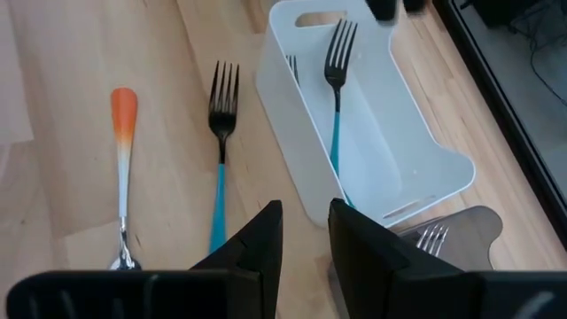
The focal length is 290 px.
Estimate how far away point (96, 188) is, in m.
0.22
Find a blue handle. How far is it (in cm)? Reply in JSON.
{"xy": [219, 226], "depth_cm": 24.1}
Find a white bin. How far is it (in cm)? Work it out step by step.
Location: (402, 173)
Opposite edges: (279, 144), (403, 78)
Span in the image = √((403 − 279)² + (144 − 78)²) = 140 px
Real span ≈ 14.4 cm
Depth = focal length × real span / span in the image = 290 × 14.4 / 140 = 29.8 cm
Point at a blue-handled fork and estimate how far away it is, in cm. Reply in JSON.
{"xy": [223, 101], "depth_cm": 27.8}
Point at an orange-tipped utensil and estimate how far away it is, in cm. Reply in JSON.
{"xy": [122, 97], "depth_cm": 24.6}
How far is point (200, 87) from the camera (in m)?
0.28
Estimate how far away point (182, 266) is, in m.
0.22
